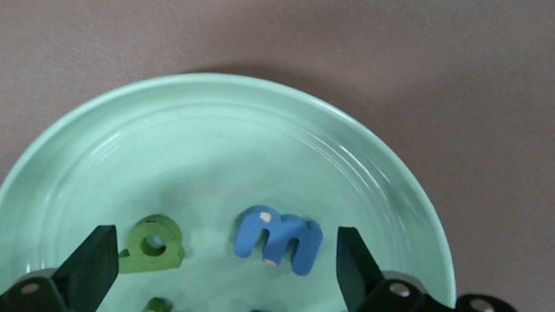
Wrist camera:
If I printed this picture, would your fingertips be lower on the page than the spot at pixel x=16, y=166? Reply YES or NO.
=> YES
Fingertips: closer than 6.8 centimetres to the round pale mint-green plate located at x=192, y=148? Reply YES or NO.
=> YES
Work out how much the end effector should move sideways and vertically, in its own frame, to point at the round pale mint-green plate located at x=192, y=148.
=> 1.5 centimetres left, then 4.3 centimetres up
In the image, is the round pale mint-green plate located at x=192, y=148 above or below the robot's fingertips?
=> above
